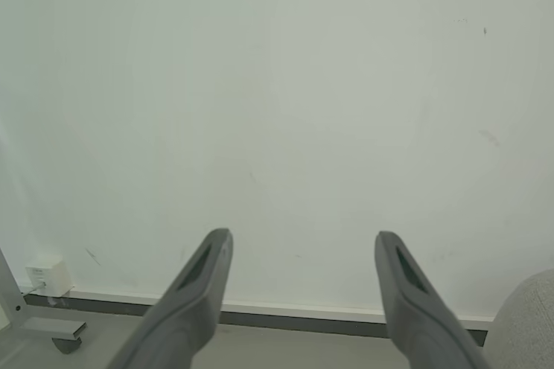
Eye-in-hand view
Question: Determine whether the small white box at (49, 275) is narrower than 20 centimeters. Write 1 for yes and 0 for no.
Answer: 1

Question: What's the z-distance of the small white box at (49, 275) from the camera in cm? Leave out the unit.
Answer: 92.2

